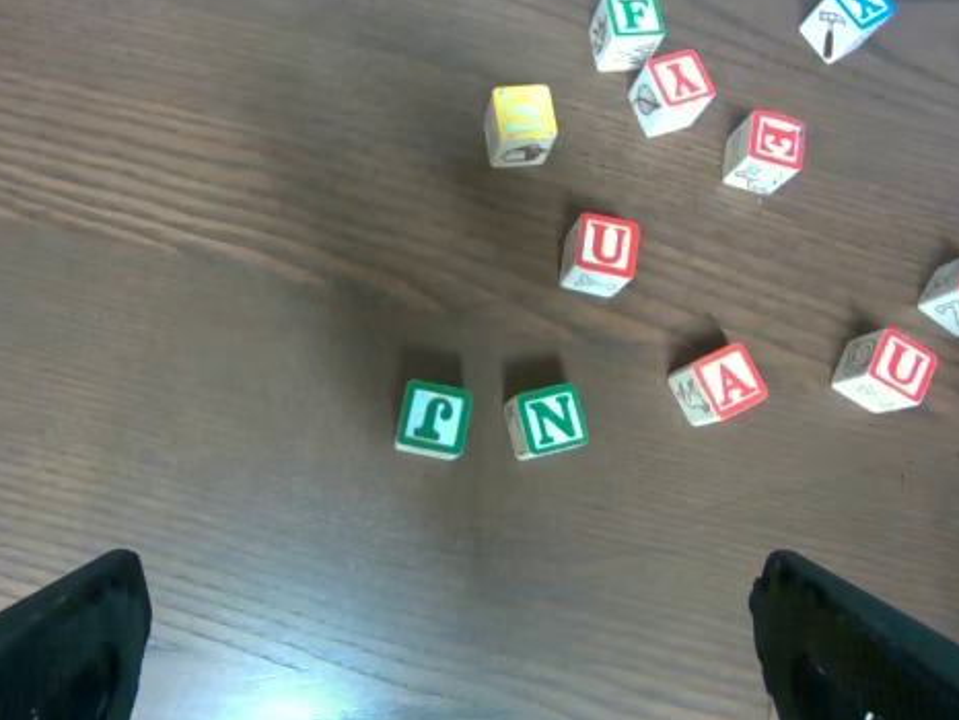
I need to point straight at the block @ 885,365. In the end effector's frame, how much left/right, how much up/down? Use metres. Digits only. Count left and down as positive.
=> (-0.221, 0.078)
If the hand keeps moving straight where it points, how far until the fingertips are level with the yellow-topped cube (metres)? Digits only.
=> 0.293
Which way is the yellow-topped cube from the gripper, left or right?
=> right
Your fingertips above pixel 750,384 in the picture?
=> no
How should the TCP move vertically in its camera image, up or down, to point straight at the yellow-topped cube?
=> up
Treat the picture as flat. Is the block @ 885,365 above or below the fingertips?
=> above
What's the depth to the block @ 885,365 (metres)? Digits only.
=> 0.332
